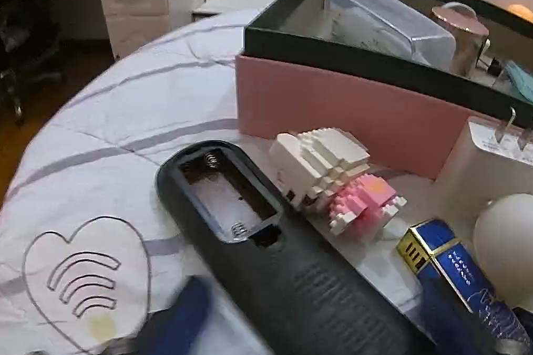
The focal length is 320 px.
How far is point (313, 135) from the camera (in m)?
0.13
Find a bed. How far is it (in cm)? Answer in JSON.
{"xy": [109, 122], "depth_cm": 15.7}
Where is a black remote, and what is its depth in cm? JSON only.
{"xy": [298, 285], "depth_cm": 10.4}
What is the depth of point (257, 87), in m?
0.15
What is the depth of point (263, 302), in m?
0.10
